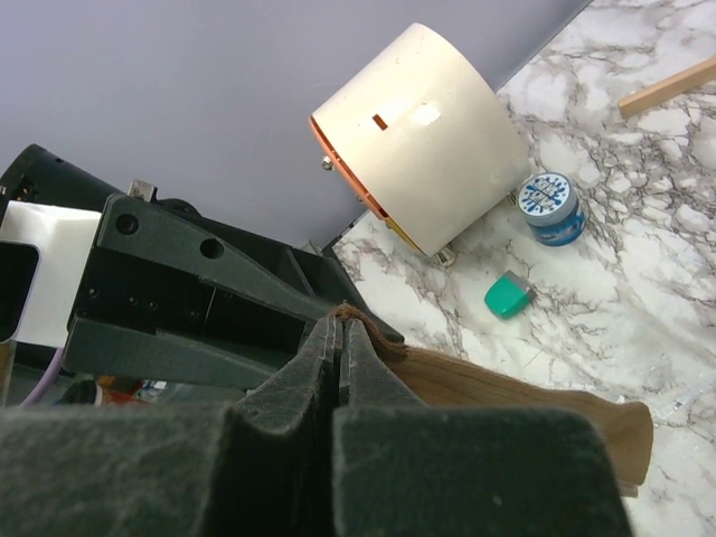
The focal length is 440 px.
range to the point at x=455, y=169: 48.3 centimetres
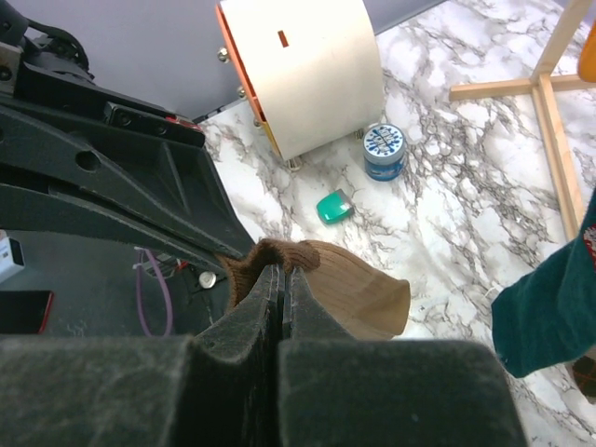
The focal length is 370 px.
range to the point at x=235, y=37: 44.7 centimetres
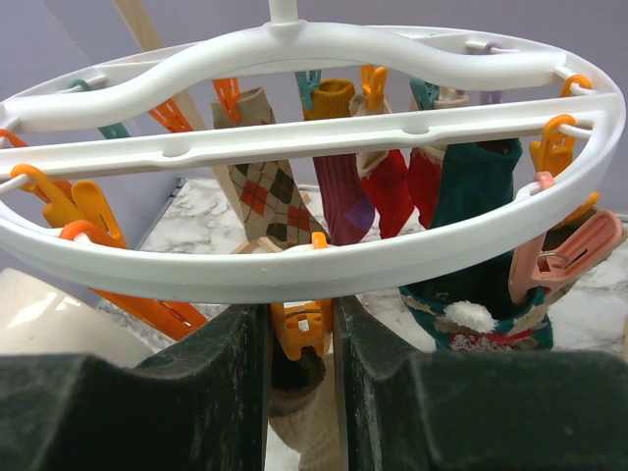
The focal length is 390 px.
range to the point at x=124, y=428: 4.1 centimetres
